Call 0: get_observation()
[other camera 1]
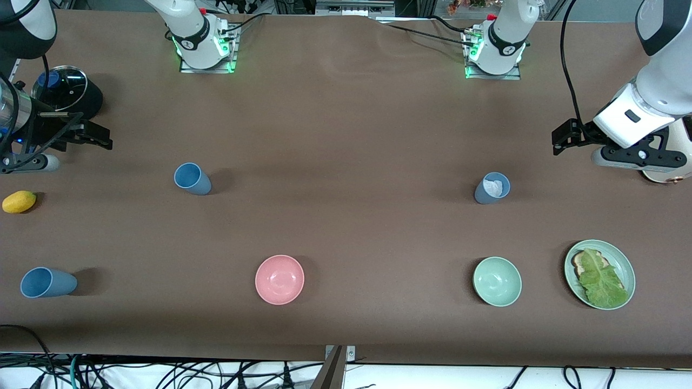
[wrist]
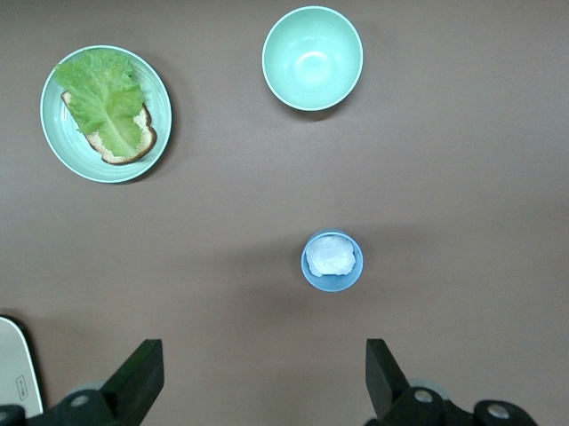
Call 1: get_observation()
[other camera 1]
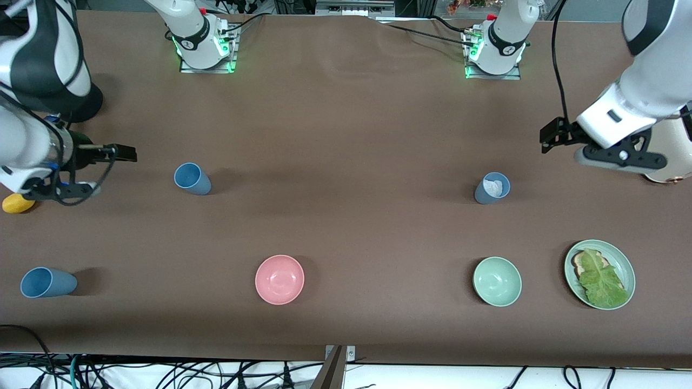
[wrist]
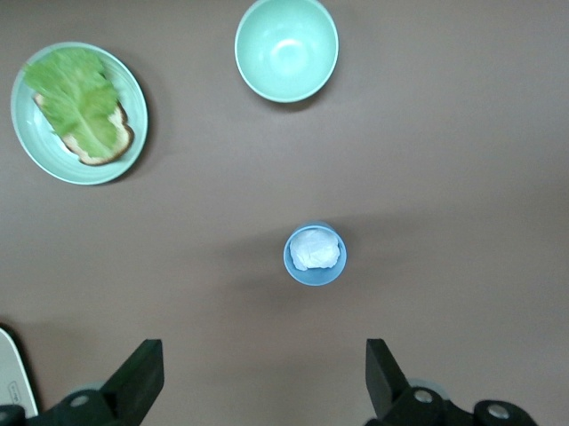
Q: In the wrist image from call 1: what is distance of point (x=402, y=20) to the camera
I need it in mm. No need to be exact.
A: 480 millimeters
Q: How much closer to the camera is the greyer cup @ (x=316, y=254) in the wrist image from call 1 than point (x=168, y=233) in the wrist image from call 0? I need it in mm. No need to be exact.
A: 74 millimeters
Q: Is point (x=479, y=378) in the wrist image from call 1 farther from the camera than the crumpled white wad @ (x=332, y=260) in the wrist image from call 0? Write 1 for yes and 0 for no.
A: 1
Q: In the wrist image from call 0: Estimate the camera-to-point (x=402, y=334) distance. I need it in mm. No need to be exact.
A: 554 millimeters
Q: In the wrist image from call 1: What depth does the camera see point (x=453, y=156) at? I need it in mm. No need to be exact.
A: 506 millimeters
